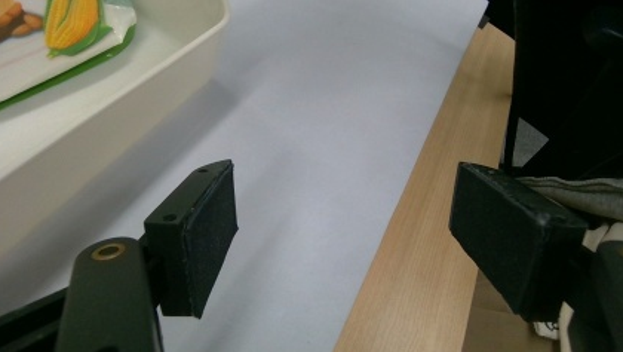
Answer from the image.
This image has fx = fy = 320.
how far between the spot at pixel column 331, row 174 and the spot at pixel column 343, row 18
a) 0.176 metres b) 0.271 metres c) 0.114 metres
a

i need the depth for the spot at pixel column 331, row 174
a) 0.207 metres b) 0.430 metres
a

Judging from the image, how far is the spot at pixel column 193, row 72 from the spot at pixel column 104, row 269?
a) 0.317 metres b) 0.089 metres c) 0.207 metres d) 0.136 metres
d

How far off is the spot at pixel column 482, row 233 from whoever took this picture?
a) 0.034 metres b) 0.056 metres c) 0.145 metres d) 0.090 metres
d

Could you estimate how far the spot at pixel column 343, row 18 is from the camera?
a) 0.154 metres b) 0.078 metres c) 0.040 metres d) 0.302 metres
d

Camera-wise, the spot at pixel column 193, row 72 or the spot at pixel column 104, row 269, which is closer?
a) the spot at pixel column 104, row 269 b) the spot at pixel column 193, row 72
a

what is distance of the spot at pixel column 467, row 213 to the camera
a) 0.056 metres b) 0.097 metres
b

